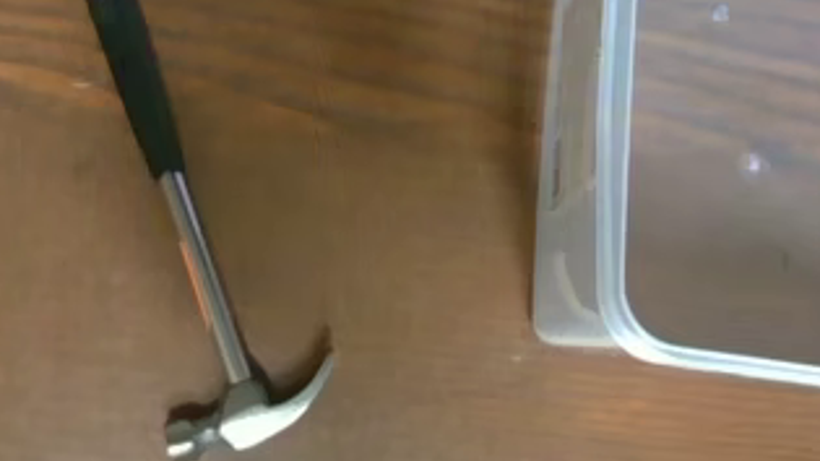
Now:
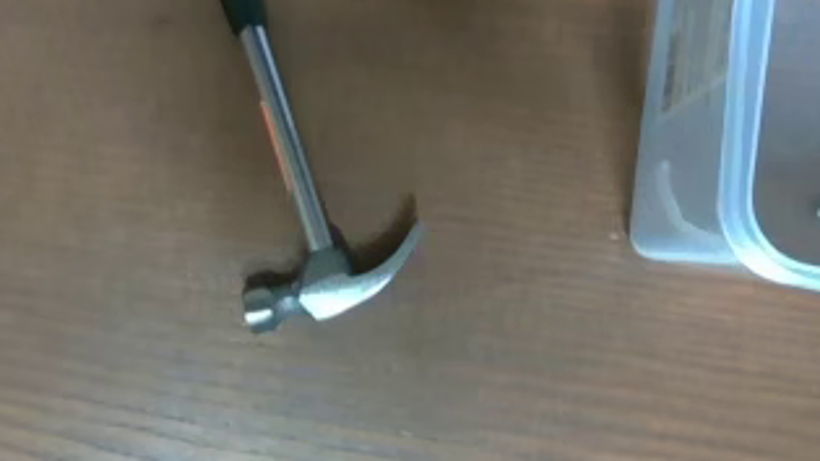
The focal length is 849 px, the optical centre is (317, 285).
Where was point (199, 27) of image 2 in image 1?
[120, 172]
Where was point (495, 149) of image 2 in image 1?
[403, 279]
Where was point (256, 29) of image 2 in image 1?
[174, 174]
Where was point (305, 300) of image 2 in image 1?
[226, 431]
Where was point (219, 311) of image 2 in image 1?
[143, 443]
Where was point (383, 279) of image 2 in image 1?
[301, 408]
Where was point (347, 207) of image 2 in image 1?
[264, 339]
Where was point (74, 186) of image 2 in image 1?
[0, 325]
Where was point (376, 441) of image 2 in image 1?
out of view
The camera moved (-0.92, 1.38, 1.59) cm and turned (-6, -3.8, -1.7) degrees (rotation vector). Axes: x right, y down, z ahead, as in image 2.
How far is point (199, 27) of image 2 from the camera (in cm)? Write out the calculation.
Same point in image 1: (120, 172)
Lens distortion: small
Without the rotation = (120, 172) rotated by (6, 3.8, 1.7) degrees = (180, 77)
Shift in y = 77 - 27 = 50 px
Pixels from centre = 77 - 285 = -208 px
Depth = (focal length * move down - pixels from centre * move ahead) / shift = (849 * 1.38 - (-208) * 1.59) / 50 = (1171.62 - (-330.72)) / 50 = 1502.34 / 50 = 30.0 cm
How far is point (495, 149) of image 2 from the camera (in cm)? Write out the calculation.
Same point in image 1: (403, 279)
Lens distortion: small
Without the rotation = (403, 279) rotated by (6, 3.8, 1.7) degrees = (463, 193)
Shift in y = 193 - 149 = 44 px
Pixels from centre = 193 - 285 = -92 px
Depth = (focal length * move down - pixels from centre * move ahead) / shift = (849 * 1.38 - (-92) * 1.59) / 44 = (1171.62 - (-146.28)) / 44 = 1317.9 / 44 = 30.0 cm
